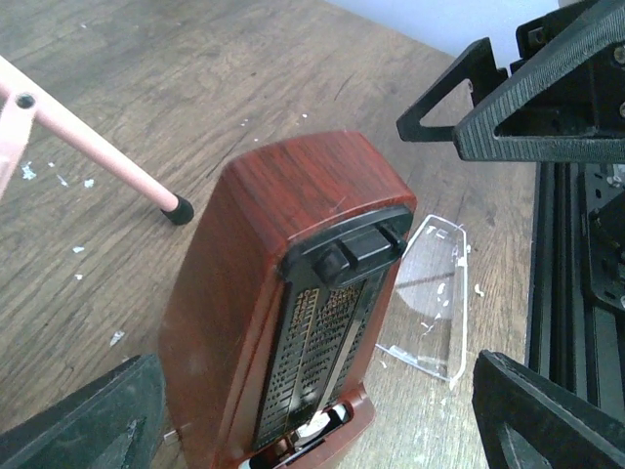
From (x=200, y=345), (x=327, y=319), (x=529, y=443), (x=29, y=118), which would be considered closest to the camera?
(x=529, y=443)

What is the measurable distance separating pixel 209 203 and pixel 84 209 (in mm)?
253

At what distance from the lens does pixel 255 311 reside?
8.2 centimetres

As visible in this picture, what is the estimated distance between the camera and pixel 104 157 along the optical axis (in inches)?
7.94

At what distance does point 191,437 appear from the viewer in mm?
167

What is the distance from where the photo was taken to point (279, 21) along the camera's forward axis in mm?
525

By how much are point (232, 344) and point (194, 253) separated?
26 mm

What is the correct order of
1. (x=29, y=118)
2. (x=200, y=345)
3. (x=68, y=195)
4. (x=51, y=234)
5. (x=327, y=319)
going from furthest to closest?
(x=68, y=195)
(x=51, y=234)
(x=29, y=118)
(x=200, y=345)
(x=327, y=319)

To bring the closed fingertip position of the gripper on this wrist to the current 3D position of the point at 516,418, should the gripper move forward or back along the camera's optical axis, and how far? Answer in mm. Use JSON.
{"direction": "back", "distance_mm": 20}

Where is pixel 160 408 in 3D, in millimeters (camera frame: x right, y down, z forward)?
(-38, 42, 93)

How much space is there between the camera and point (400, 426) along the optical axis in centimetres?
24.7

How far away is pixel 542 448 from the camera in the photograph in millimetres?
67

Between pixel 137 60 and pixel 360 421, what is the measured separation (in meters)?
0.421

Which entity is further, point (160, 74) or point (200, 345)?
point (160, 74)

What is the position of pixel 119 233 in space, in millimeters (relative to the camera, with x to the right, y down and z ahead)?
(-147, -4, 285)

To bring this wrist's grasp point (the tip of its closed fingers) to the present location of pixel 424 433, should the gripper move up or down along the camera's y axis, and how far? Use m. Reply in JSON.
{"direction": "down", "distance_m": 0.093}

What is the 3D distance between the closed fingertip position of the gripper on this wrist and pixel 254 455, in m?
0.094

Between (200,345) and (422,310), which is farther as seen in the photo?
(422,310)

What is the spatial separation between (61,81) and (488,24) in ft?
1.884

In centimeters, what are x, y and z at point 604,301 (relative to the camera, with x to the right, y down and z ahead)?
(25.7, 5.7, 33.7)

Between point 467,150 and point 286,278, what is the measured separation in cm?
12.0

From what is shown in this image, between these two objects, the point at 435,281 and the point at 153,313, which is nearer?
the point at 153,313

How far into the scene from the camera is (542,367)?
30.2 cm

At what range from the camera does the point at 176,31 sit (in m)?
0.458

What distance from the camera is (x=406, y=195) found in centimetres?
8.3

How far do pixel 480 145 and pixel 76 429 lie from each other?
0.532ft

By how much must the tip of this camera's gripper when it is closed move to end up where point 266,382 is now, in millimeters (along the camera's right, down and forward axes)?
(-15, 7, 14)
